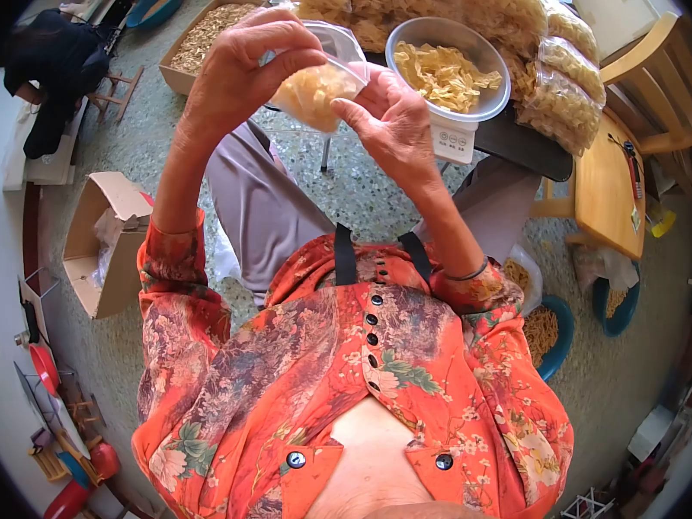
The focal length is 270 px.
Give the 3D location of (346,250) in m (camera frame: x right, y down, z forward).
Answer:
(0.001, -0.016, 0.462)

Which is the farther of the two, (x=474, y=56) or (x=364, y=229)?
(x=364, y=229)

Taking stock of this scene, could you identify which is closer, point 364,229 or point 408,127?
point 408,127

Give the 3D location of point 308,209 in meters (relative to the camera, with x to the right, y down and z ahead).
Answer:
(-0.068, -0.091, 0.475)

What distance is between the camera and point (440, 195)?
0.775 feet

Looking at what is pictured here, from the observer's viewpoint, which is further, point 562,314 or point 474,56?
point 562,314

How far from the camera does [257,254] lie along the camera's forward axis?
0.409 meters

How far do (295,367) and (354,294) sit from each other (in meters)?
0.112

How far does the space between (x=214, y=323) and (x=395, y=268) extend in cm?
26.0

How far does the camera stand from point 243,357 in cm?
24.5

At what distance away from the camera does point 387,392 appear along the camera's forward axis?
7.40 inches

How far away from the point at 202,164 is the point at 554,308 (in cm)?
122.2

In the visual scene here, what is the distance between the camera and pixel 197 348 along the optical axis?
0.217 m

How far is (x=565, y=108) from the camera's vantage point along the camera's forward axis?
0.255 m

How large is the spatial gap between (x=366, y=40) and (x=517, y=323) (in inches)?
17.98

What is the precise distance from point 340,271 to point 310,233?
0.102 meters

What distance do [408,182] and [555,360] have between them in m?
1.179

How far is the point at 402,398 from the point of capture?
0.184 m

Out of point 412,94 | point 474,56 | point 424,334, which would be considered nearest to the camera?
point 412,94

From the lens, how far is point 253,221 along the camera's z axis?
39.4 centimetres

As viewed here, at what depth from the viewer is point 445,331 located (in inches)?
10.95

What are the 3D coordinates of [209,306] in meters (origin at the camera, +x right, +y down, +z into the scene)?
(-0.166, 0.057, 0.289)

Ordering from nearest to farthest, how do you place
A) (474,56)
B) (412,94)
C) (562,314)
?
1. (412,94)
2. (474,56)
3. (562,314)
